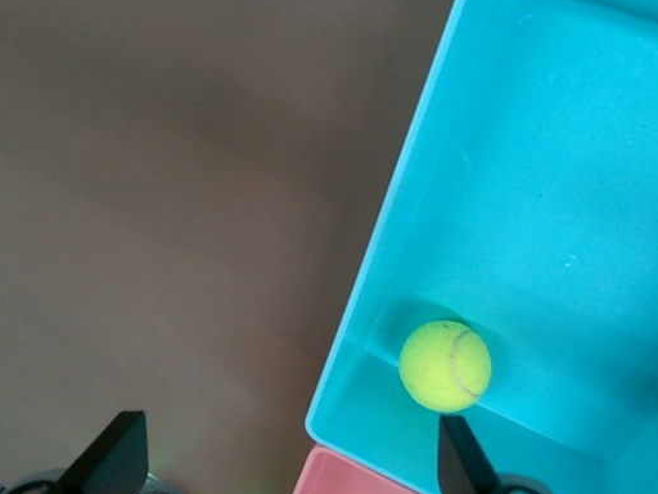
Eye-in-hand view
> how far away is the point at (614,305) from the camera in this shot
33.2 centimetres
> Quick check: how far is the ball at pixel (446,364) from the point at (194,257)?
24.5 centimetres
